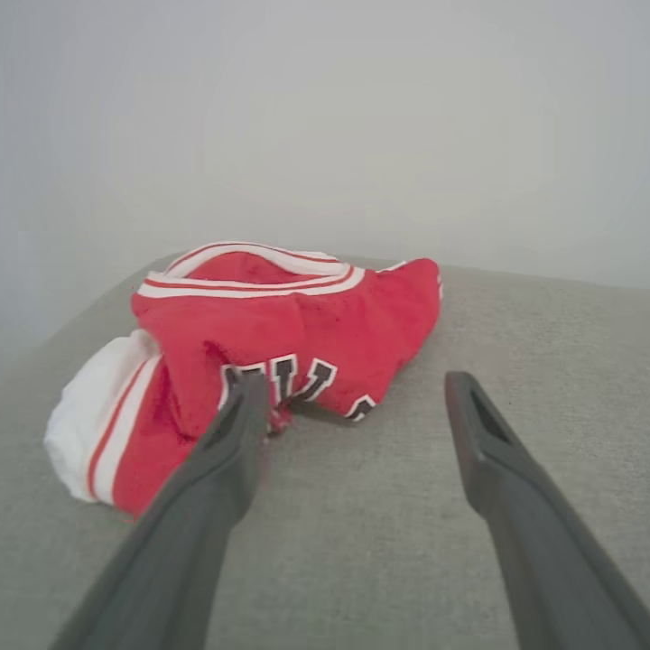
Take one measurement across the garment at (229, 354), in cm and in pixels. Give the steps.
Actual size ≈ 26.8 cm
Opposite edges: (46, 432), (437, 267)
Size in the image = sqrt((437 - 46)^2 + (432 - 267)^2) = 424 px
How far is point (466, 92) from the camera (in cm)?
52.1
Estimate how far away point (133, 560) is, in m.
0.06
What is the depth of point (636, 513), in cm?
21.5
